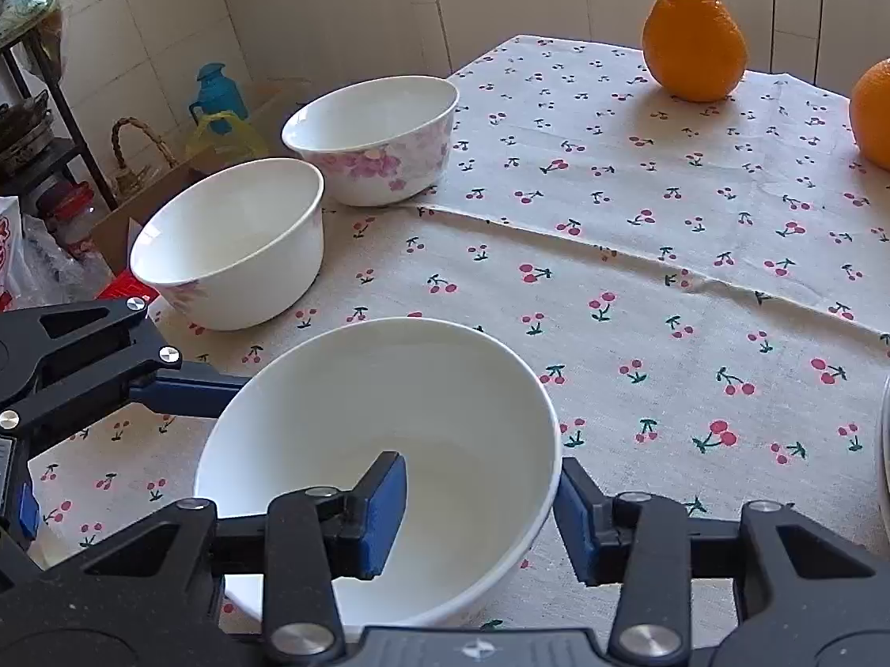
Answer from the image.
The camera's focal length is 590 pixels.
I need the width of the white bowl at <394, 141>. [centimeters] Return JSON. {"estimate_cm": 8.7}
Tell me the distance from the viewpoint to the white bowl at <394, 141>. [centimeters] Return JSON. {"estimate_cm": 30.9}
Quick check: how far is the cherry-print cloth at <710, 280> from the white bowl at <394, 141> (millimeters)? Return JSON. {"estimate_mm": 181}
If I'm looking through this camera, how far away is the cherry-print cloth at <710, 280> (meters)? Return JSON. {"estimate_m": 0.272}
